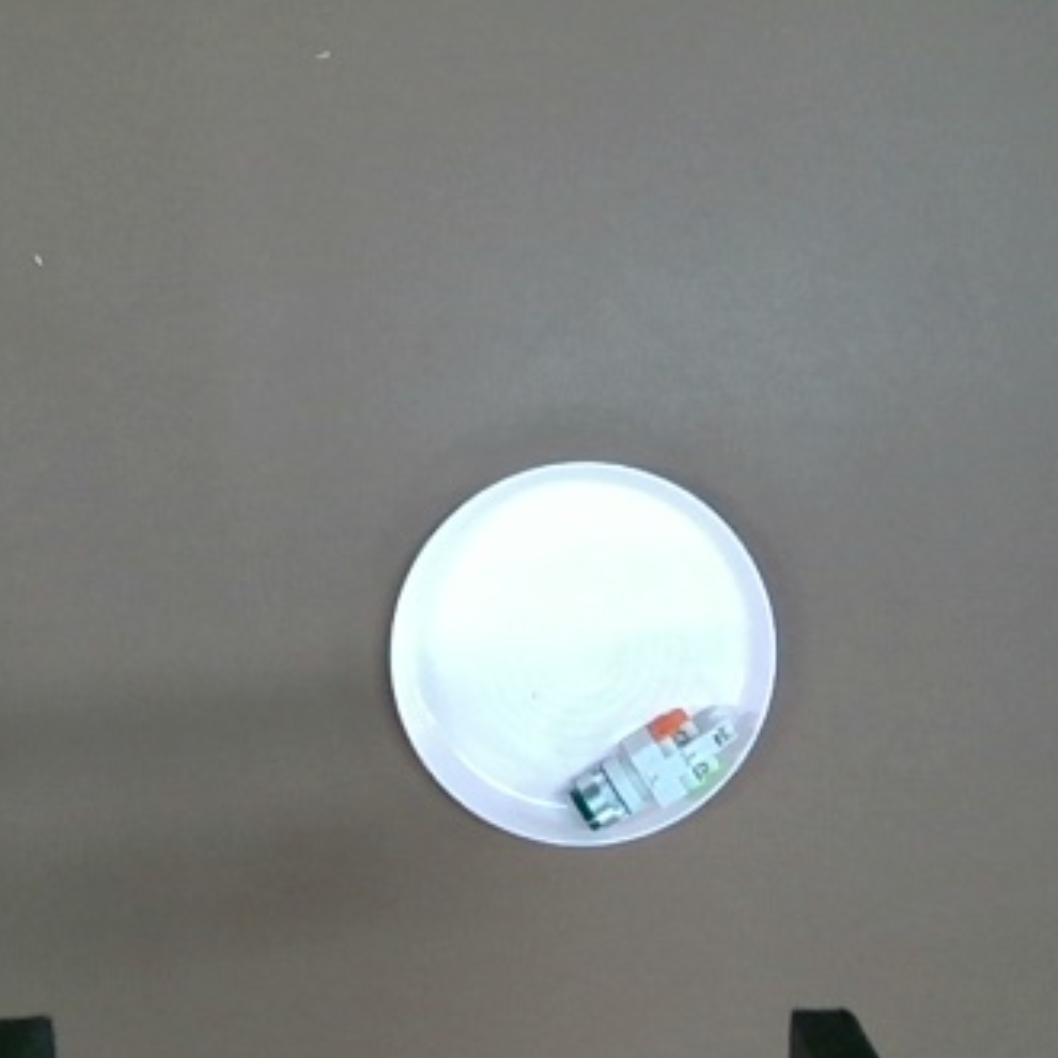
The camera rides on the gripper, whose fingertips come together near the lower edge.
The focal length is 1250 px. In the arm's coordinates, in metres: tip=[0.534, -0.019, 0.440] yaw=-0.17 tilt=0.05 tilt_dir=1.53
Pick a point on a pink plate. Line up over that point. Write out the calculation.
Pink plate: at (533, 617)
Where the gripper would land: (483, 648)
Error right in the picture ≈ 0.025 m
Error up in the picture ≈ 0.014 m
Picture right, in the arm's axes = (cos(yaw), sin(yaw)) = (cos(-0.17), sin(-0.17)) = (0.986, -0.169)
Picture up, in the arm's axes = (-sin(yaw), cos(yaw)) = (0.169, 0.986)
Move = error right × picture right + error up × picture up = 0.025 × (0.986, -0.169) + 0.014 × (0.169, 0.986) = (0.027, 0.010) m
Goal = tip + move = (0.534, -0.019) + (0.027, 0.010) = (0.561, -0.009) m
Distance to move = √(0.027² + 0.010²) = 0.029 m
Lined up before moving (within 0.02 m)? 0.029 ≥ 0.02, so no
